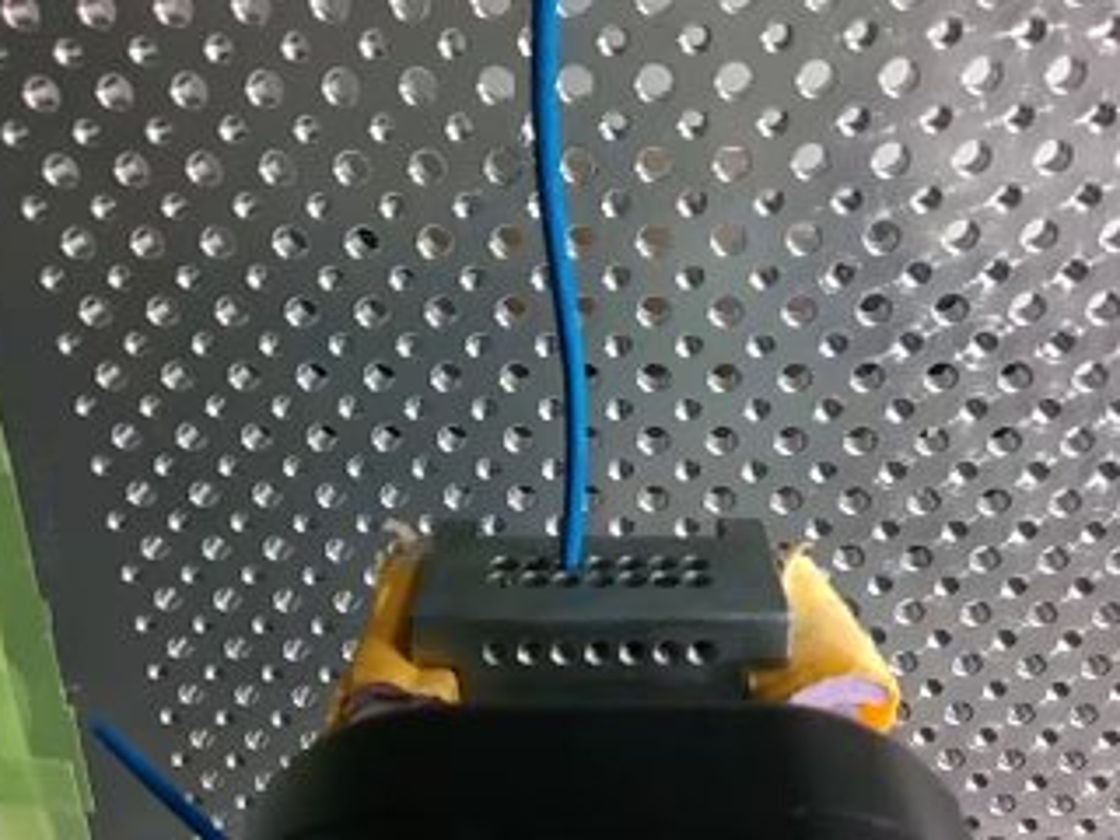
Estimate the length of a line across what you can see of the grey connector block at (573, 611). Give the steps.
True span ~ 4.1 cm
Edges: (411, 614), (785, 609)
Span in the image = sqrt((785 - 411)**2 + (614 - 609)**2) = 374 px
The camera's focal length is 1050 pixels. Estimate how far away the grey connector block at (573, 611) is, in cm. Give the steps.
Depth = focal length * true span / span in the image = 1050 * 4.1 / 374 = 11.5 cm
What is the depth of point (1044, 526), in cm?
31.7
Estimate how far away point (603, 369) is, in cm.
30.3
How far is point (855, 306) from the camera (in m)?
0.290
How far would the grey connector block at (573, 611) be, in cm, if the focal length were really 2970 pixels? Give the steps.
Depth = focal length * true span / span in the image = 2970 * 4.1 / 374 = 32.6 cm
